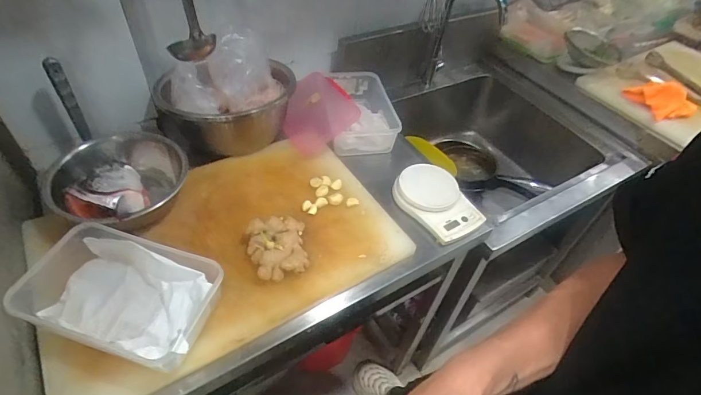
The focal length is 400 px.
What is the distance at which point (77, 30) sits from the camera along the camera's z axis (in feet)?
2.46

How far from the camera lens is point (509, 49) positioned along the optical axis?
4.426ft

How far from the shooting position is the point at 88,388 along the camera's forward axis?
1.793ft

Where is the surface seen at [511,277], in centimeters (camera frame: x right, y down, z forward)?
(52.9, 26.0, 131.9)

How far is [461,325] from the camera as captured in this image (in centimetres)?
137.6

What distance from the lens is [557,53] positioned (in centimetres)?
133.8

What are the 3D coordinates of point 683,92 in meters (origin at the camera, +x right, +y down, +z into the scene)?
(0.922, -0.290, 1.115)

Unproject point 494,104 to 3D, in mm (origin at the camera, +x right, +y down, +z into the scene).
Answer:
(522, -337, 1464)

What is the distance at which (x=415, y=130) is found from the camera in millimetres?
1390

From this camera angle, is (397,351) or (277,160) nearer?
(277,160)

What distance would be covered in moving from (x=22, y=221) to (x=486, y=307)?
128.8cm

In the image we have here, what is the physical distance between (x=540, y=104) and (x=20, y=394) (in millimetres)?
1372

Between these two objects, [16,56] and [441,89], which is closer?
[16,56]

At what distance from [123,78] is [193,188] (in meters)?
0.28

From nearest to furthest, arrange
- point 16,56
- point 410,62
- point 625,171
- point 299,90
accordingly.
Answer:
point 16,56, point 299,90, point 625,171, point 410,62

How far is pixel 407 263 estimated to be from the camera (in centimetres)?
74.7

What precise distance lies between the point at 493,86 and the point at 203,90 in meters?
1.03

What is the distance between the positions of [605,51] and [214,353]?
56.52 inches

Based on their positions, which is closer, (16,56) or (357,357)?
(16,56)

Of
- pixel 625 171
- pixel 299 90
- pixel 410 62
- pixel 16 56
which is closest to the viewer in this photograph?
pixel 16 56

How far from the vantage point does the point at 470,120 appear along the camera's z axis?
4.846ft

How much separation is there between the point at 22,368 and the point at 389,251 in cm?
55.8

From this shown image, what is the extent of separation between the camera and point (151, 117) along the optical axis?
0.89 m
